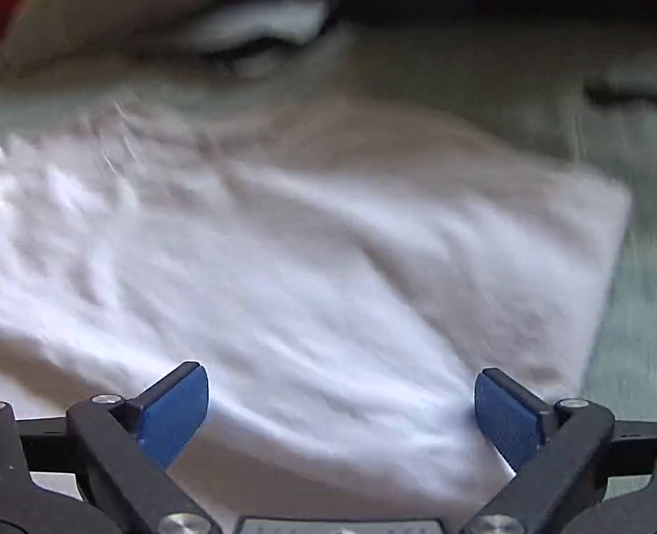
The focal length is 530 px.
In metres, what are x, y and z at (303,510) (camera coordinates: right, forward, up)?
(-0.007, 0.141, -0.070)

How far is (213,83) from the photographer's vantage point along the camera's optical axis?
0.39m

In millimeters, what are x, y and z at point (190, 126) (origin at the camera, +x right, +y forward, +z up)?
(-92, 334, 92)

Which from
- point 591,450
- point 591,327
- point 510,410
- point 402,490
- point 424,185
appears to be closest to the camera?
point 591,450

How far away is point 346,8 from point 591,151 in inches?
10.51

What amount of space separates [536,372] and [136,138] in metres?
0.29

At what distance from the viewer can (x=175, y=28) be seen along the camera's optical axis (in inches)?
19.88

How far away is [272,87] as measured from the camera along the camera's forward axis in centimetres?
36.2

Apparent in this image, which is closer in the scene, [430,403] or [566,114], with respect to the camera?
[430,403]

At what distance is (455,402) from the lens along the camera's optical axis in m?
0.15

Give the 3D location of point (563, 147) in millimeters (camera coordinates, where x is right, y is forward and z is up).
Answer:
(123, 253, 62)

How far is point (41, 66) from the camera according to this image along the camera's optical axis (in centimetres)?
55.5

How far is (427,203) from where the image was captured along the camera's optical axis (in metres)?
0.23

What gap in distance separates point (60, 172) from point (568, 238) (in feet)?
1.01

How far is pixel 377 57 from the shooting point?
371 mm

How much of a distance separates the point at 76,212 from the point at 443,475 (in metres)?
0.24

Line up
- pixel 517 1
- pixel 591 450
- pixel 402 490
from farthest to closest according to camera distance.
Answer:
pixel 517 1 → pixel 402 490 → pixel 591 450

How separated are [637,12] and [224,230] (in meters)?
0.38

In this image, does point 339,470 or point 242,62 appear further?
point 242,62

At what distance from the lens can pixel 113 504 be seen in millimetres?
67

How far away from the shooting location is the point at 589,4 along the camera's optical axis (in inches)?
14.00

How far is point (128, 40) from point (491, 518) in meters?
0.60

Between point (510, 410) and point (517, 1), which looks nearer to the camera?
point (510, 410)
